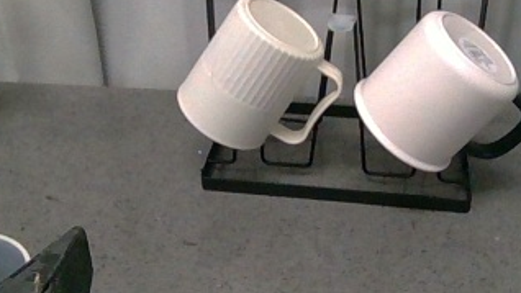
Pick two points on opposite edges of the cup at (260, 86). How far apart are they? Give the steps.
Actual size ≈ 11.3 cm
Edges: (222, 143), (305, 23)
Size in the image = √((305 - 222)² + (143 - 23)²) = 146 px
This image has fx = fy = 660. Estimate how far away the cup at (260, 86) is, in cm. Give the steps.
Depth = focal length · actual size / size in the image = 660 · 11.3 / 146 = 51.1 cm
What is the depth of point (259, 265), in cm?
48.2
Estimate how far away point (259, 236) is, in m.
0.509
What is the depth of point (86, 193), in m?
0.554
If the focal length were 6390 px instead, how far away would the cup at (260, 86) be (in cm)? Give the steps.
Depth = focal length · actual size / size in the image = 6390 · 11.3 / 146 = 494.6 cm
